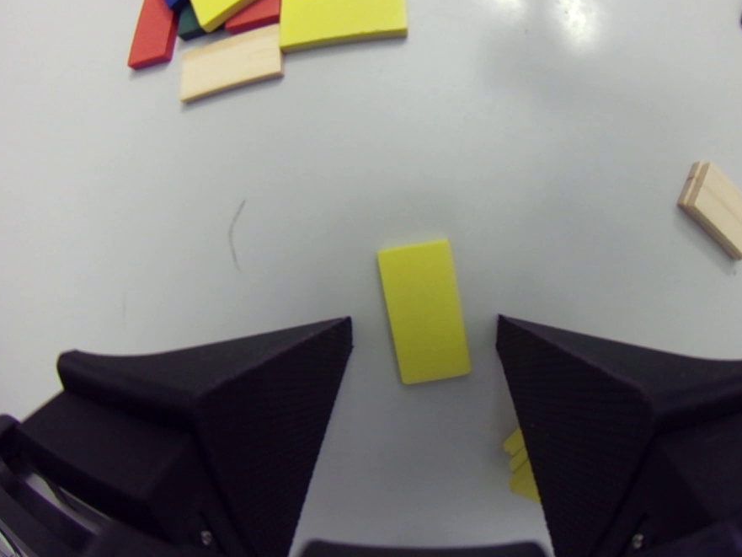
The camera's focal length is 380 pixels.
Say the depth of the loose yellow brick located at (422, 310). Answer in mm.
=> approximately 111 mm
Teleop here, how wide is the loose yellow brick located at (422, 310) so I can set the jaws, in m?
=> approximately 0.021 m
